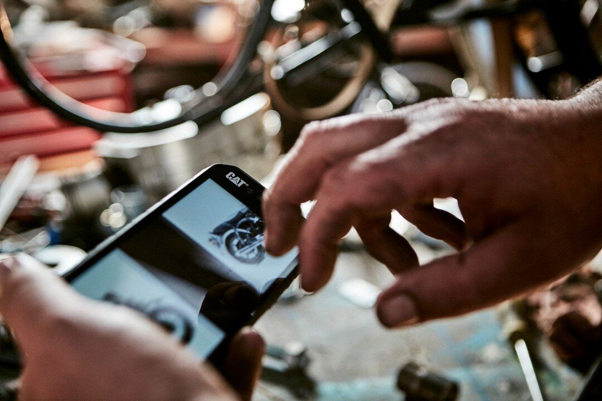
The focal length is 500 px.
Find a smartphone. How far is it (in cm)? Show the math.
Pixel: (194, 262)
Edge pixels: (80, 292), (295, 250)
Size in the image = √((295 - 80)² + (292 - 250)²) = 219 px
Physical size ≈ 11.8 cm
Depth = focal length × physical size / size in the image = 500 × 11.8 / 219 = 26.9 cm
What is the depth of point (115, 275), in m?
0.252
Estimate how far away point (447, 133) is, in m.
0.217
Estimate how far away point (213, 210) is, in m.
0.288
